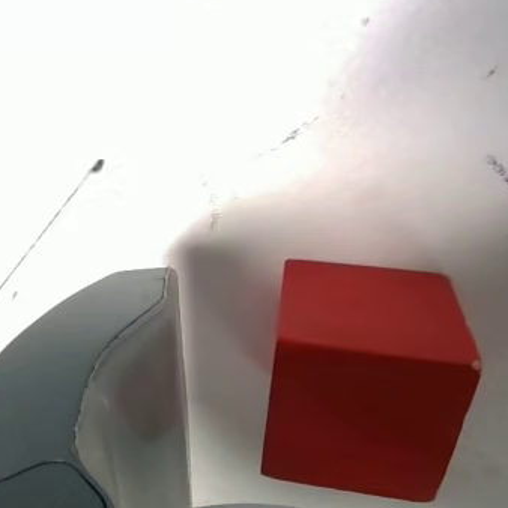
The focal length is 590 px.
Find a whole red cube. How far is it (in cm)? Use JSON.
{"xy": [368, 381], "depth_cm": 11.9}
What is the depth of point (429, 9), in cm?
11.6
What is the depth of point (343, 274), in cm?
14.5
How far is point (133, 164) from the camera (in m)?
0.147
